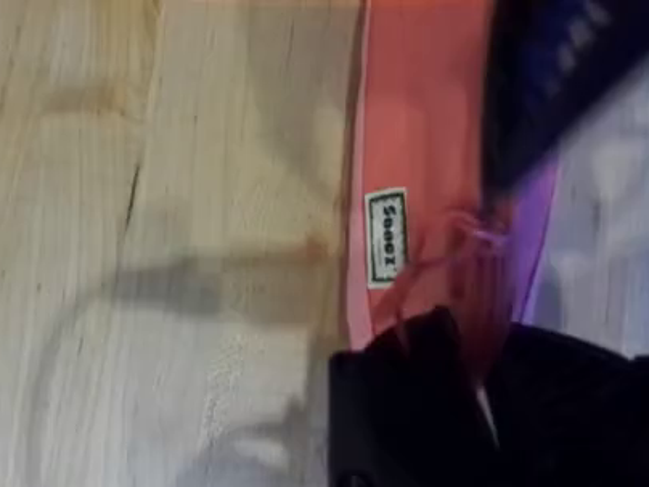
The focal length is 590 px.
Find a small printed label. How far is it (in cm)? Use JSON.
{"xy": [384, 201], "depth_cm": 20.3}
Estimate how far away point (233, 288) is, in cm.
25.9
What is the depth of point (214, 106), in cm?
26.6
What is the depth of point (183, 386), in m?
0.254
